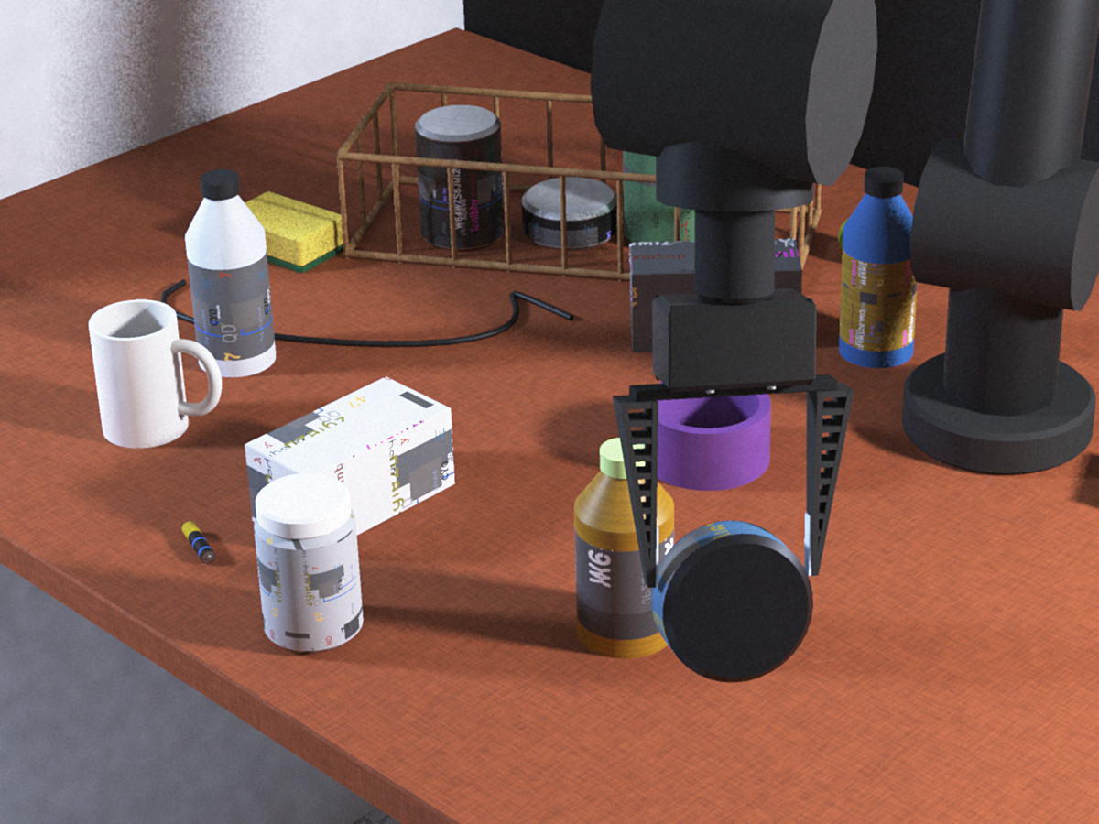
- the can at pixel (x=581, y=213) observed depth: 2.2 m
- the bottle at pixel (x=878, y=276) / the box at pixel (x=364, y=450) distance: 0.4 m
- dist the can at pixel (x=581, y=213) to the spot at (x=715, y=401): 0.3 m
- measured depth of the bottle at pixel (x=878, y=276): 1.9 m
- estimated depth of the box at pixel (x=364, y=450): 1.8 m
